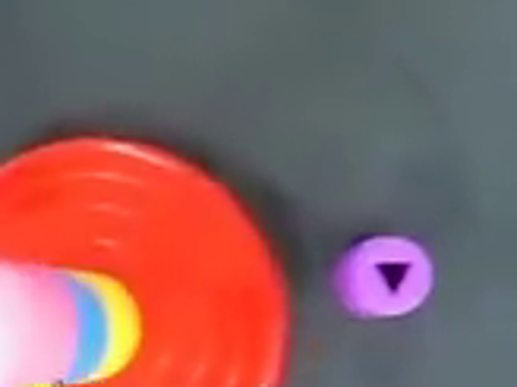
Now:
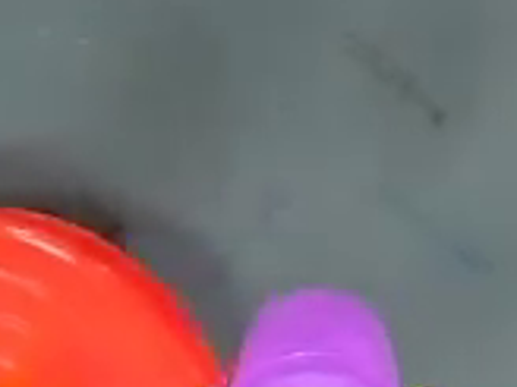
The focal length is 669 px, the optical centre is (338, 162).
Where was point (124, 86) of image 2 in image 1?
[236, 70]
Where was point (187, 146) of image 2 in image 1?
[278, 116]
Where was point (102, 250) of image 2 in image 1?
[210, 179]
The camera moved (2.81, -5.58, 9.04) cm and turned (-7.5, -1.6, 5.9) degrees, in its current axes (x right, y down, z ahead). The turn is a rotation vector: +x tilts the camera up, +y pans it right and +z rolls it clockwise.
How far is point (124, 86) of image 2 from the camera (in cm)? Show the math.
Match in image 1: (236, 70)
Lens distortion: too large to triangulate
Depth by eye ≈ 22.8 cm
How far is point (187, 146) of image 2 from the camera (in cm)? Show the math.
Match in image 1: (278, 116)
Lens distortion: small
Without the rotation = (278, 116) rotated by (7.5, 1.6, -5.9) degrees = (287, 33)
Shift in y = 33 - 146 = -113 px
Pixels from centre = 33 - 162 = -129 px
Depth = (focal length * move down - pixels from centre * move ahead) / shift = (669 * (-5.58) - (-129) * 9.04) / (-113) = (-3733.02 - (-1166.16)) / (-113) = -2566.86 / (-113) = 22.7 cm
